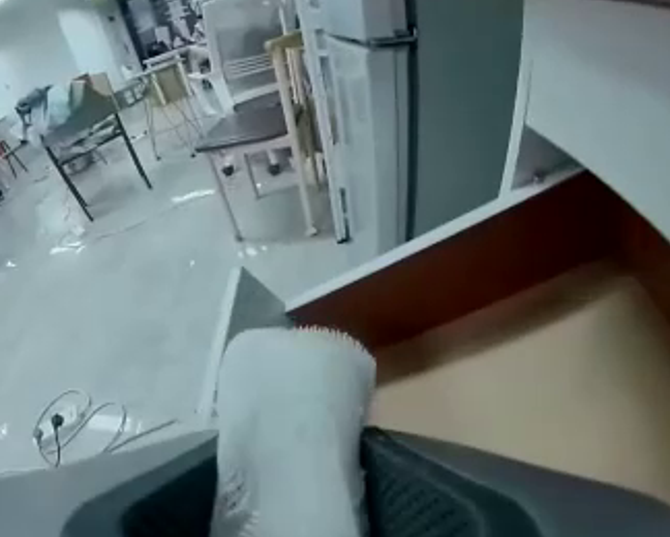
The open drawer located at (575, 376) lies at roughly 0.194 metres from the camera.
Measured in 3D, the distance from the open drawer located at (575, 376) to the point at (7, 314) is 2.116 metres.
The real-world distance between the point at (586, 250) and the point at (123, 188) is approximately 2.478 metres.
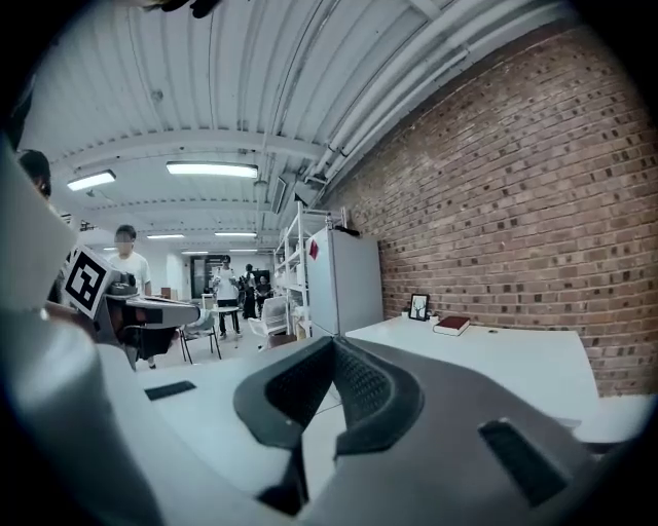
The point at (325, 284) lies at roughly 1.245 metres from the camera.
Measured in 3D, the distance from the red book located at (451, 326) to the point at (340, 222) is 1.710 metres.
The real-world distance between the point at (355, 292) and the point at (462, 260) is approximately 0.822 metres.
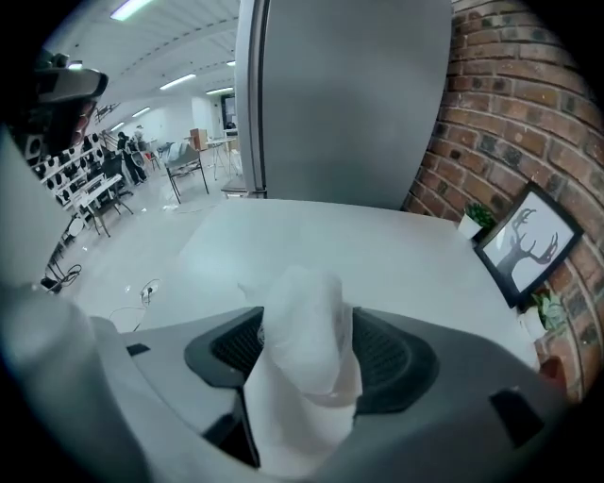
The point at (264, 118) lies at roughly 0.278 metres from the camera.
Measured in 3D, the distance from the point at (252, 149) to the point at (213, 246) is 0.287 metres.
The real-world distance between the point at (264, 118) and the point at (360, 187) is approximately 0.332 metres.
